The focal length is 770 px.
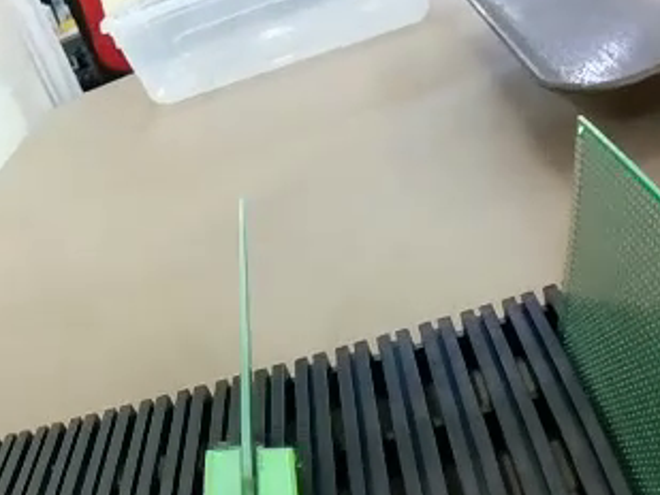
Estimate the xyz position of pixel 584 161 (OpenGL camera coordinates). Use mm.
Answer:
(76, 26, -220)

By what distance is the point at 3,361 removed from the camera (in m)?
0.388

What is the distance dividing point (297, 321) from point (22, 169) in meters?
0.515

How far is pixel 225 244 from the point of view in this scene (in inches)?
16.96

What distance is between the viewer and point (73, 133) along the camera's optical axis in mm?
799

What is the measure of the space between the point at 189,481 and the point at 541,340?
127 mm

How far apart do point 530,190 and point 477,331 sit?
0.136 meters

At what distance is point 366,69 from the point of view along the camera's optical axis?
0.647 metres

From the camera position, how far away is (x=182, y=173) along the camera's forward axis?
563 mm

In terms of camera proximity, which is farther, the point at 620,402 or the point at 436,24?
the point at 436,24

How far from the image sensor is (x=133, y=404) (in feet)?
0.946

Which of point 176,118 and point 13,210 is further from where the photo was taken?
point 176,118

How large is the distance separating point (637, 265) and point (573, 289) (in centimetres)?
5.1

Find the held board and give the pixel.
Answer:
(244, 329)

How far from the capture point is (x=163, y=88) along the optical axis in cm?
74.4

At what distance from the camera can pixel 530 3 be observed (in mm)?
494

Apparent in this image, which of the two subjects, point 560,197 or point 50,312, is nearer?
point 560,197

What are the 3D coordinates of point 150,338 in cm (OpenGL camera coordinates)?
(-8.6, -4.4, -36.2)
